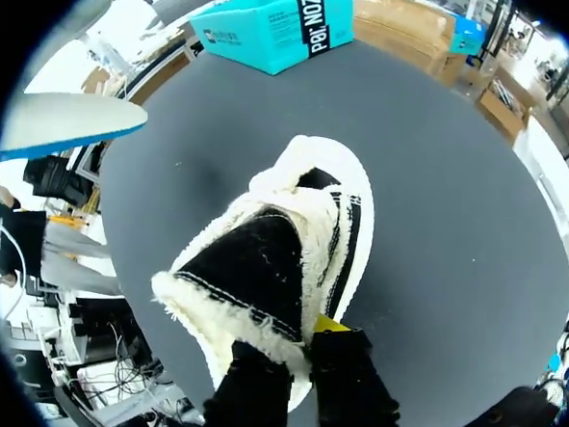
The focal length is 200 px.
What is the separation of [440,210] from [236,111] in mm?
327

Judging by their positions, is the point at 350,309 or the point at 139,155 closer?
the point at 350,309

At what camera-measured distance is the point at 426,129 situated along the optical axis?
0.729 ft

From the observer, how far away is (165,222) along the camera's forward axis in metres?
0.263

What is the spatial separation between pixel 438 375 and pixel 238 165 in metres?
0.377

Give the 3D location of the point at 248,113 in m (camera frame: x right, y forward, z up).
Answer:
(-0.058, 0.288, 0.158)

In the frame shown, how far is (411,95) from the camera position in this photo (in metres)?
0.245

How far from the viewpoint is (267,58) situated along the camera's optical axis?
28.4cm

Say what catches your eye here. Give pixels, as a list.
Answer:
- shoebox [277,25]
- shoe [339,226]

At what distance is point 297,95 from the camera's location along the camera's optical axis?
0.283 m

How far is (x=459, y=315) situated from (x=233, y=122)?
0.409 m

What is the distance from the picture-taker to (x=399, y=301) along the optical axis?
172mm

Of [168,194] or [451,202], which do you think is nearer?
[451,202]

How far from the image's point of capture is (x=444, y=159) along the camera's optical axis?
205mm

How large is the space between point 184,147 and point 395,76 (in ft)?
1.278

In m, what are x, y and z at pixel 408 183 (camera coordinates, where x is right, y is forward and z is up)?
(0.147, 0.207, 0.039)

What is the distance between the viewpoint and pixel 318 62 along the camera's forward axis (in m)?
0.307

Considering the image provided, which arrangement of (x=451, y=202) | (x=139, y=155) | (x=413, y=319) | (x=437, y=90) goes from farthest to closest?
(x=139, y=155) → (x=437, y=90) → (x=451, y=202) → (x=413, y=319)
